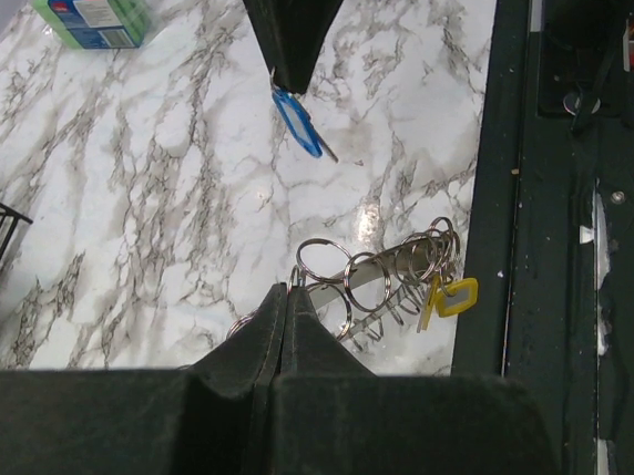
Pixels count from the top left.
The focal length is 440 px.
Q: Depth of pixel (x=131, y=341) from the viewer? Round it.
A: 40 centimeters
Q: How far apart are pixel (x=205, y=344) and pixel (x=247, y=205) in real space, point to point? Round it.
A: 14 centimeters
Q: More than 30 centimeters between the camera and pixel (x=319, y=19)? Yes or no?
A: No
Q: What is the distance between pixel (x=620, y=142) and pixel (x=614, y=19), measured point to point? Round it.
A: 11 centimeters
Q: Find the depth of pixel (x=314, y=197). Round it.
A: 42 centimeters
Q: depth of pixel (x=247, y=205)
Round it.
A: 43 centimeters
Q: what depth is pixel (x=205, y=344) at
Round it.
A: 38 centimeters
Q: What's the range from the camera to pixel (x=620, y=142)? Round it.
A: 38 centimeters
